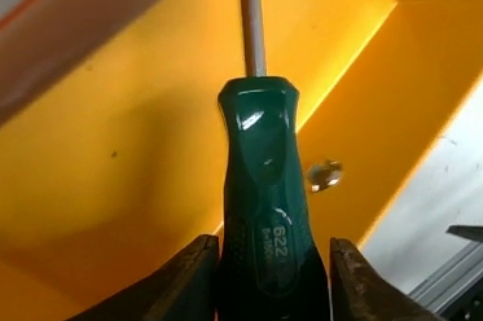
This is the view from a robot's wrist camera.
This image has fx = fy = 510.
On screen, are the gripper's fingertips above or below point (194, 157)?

below

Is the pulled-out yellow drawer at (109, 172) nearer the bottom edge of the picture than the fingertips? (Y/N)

N

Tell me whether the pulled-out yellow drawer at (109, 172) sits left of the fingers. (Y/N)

Y

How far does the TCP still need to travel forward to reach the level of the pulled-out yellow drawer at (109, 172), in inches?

~1.9 inches

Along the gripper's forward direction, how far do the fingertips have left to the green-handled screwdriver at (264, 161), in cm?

~0.6 centimetres

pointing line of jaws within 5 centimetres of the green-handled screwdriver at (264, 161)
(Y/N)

Y

